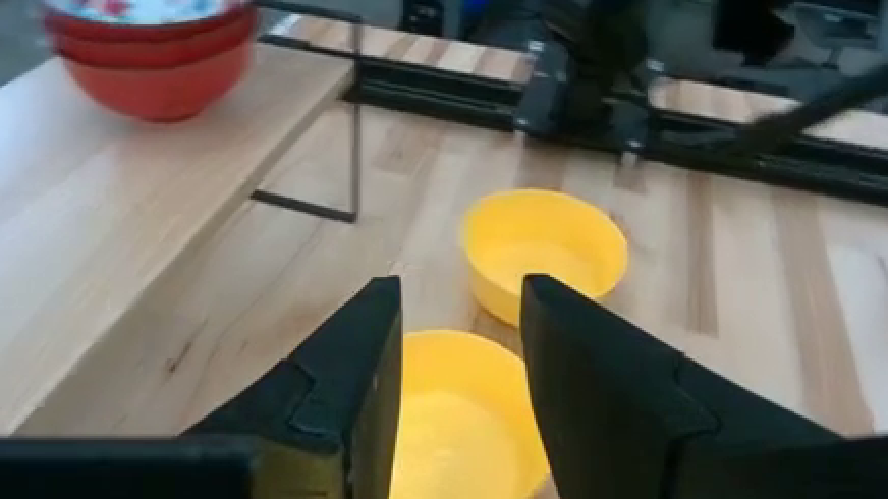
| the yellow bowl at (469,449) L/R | right |
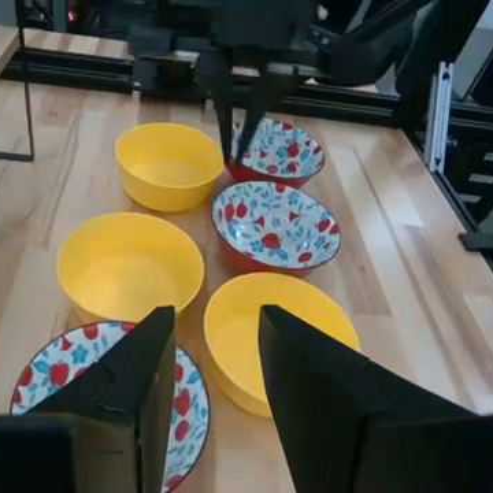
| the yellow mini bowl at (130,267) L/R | left |
